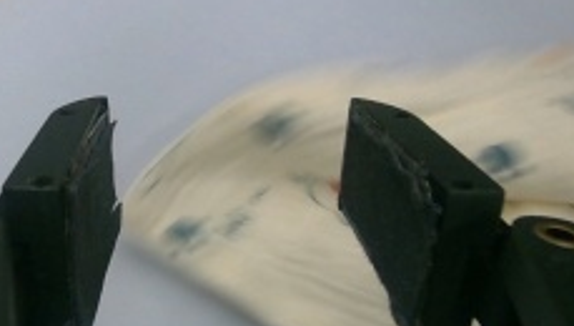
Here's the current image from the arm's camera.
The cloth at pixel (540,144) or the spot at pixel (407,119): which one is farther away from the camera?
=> I'd go with the cloth at pixel (540,144).
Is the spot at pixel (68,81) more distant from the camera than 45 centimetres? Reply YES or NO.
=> NO
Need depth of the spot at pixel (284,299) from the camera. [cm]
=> Looks like 21.0 centimetres.
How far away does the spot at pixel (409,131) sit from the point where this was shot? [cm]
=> I'd estimate 9.8 centimetres.
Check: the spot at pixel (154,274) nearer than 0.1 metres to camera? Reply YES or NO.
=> NO
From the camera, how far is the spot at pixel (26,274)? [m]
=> Close to 0.076 metres.
